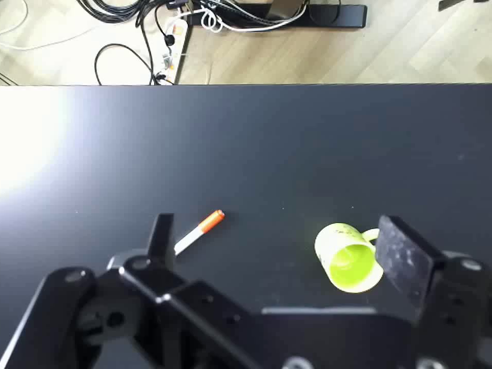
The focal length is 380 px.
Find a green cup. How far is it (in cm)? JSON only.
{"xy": [350, 260], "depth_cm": 64.3}
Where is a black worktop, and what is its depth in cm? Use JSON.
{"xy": [237, 148], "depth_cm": 64.9}
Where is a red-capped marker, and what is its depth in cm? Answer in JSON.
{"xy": [198, 234], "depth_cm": 66.5}
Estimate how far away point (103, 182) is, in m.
0.677
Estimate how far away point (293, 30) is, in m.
1.437
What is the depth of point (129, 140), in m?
0.657
